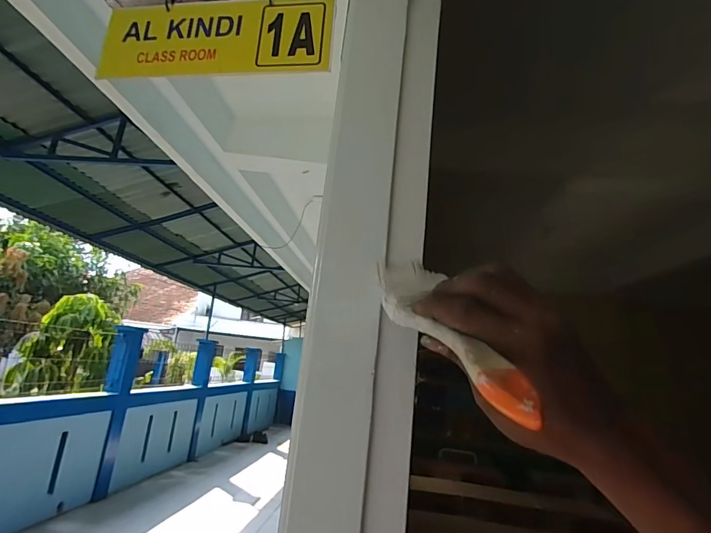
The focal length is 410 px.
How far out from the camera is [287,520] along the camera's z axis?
0.341 m

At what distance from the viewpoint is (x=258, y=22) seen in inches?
19.78

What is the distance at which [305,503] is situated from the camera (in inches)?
13.42

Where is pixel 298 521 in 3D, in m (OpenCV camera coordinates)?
(-0.046, 0.207, 0.338)

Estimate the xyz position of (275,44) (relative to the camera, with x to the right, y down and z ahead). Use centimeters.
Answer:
(-9.8, -27.3, 49.2)

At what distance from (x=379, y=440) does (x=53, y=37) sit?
232.6 cm

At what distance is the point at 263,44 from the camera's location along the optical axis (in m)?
0.494

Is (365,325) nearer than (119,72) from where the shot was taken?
Yes

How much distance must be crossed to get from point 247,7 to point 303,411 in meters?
0.493

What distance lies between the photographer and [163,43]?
0.509 meters

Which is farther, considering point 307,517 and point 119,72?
point 119,72

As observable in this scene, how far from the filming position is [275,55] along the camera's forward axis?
1.599 ft

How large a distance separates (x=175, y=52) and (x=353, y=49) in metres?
0.232

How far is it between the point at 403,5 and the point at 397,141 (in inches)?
6.61

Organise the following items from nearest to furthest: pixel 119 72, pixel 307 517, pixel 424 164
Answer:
pixel 307 517, pixel 424 164, pixel 119 72

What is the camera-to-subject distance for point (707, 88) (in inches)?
18.02

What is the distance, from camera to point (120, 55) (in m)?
0.504

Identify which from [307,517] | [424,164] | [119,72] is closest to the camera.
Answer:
[307,517]

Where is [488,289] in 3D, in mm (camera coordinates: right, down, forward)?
(86, 15, 271)

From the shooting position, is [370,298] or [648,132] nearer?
[370,298]

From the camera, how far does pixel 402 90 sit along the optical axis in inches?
17.06

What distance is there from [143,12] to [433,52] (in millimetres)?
389

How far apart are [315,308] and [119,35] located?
0.455 m
